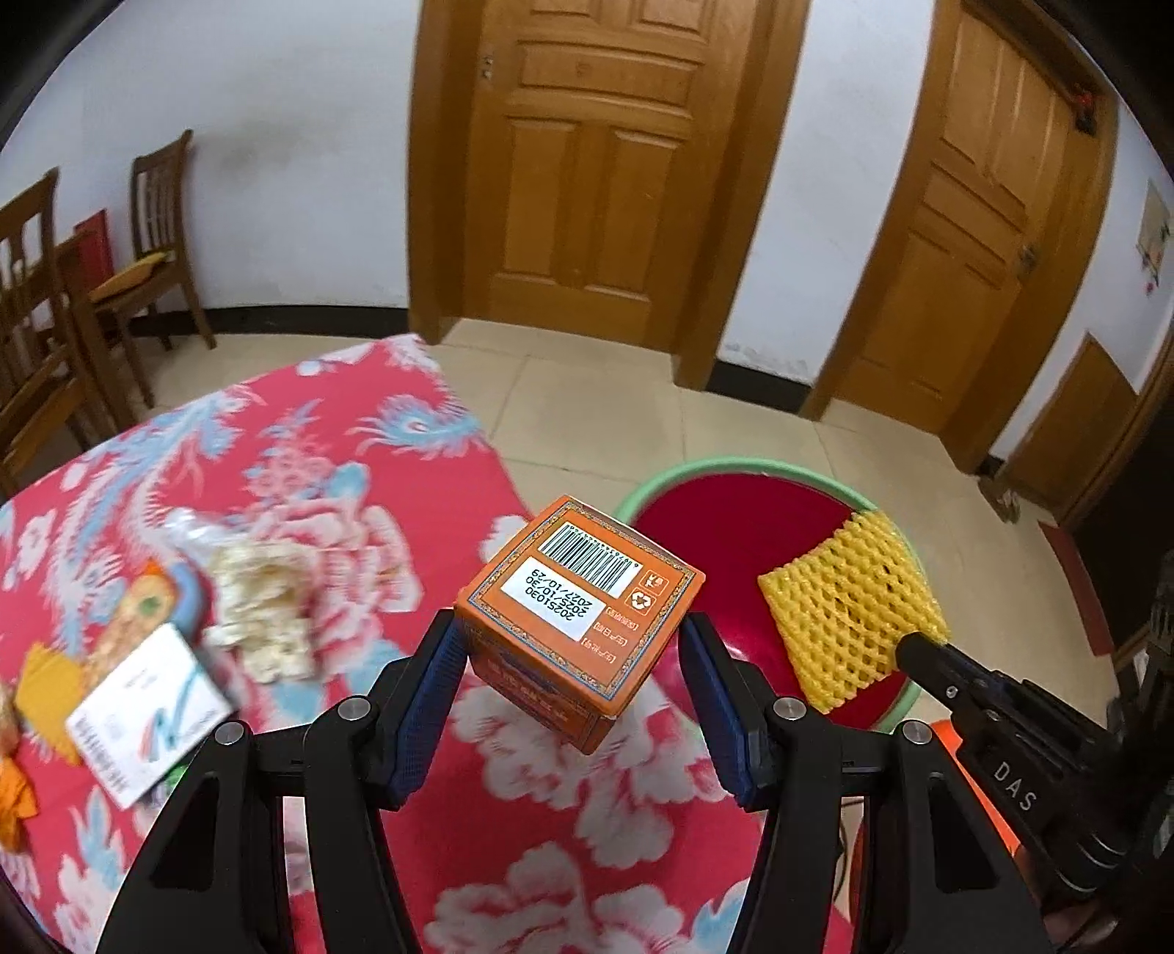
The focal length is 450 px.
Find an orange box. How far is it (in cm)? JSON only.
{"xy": [572, 614], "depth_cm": 9.6}
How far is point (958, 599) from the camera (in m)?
0.958
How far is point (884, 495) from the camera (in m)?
1.203
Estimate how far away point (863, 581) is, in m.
0.174
